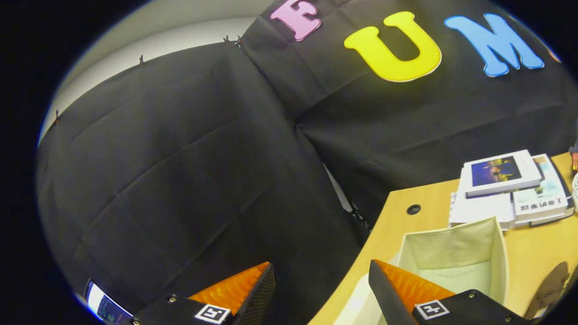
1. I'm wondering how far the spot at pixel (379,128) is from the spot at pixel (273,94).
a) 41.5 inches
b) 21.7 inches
b
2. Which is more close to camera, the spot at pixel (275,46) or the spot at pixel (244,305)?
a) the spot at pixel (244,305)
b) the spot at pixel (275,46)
a
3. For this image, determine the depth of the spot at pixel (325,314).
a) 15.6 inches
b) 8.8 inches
a
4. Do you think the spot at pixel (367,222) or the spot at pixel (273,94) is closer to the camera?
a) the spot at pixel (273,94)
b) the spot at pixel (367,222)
a
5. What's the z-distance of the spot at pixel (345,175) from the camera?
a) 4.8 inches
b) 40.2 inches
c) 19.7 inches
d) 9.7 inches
b
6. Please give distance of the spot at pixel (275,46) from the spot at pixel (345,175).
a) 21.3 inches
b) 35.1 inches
b
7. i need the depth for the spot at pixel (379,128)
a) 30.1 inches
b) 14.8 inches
a
